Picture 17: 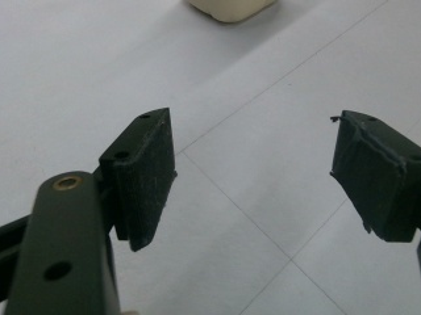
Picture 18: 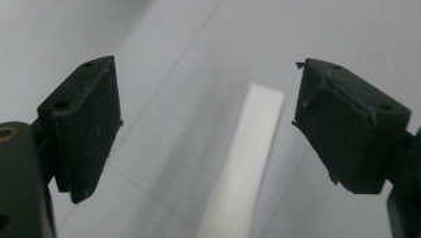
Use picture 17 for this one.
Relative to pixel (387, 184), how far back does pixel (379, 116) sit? It's 11 cm deeper.
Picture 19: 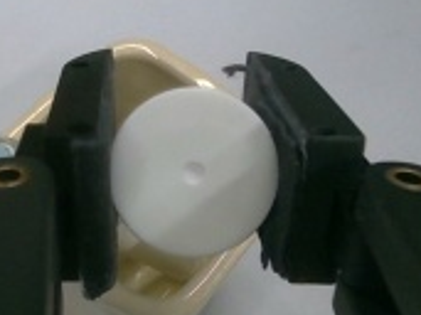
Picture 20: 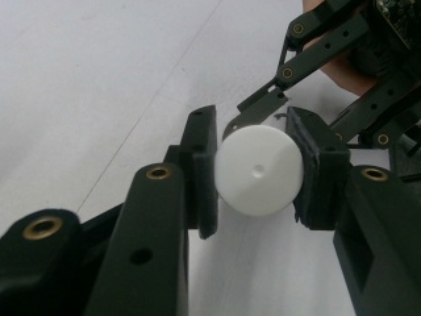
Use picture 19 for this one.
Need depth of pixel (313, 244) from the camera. Around 9 cm.
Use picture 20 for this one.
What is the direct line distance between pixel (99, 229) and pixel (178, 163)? The distance is about 3 cm.
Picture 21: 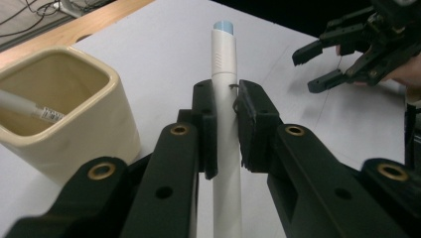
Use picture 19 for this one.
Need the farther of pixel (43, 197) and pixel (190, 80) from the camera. Pixel (190, 80), it's more distant.
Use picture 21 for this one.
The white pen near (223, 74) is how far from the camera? Depth: 10 cm.
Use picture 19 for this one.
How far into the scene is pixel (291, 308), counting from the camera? Roughly 27 cm.
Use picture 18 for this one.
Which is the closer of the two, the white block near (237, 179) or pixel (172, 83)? The white block near (237, 179), I think.
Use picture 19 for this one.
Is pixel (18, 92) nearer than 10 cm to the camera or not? no
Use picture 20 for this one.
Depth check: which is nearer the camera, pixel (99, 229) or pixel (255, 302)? Should be pixel (99, 229).
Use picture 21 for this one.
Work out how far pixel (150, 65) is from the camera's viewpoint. Estimated at 34 cm.
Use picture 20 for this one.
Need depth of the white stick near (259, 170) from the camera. That's 9 cm.
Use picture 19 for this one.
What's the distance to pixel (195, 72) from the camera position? Somewhere near 19 cm.
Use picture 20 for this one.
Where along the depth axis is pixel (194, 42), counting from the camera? About 26 cm.
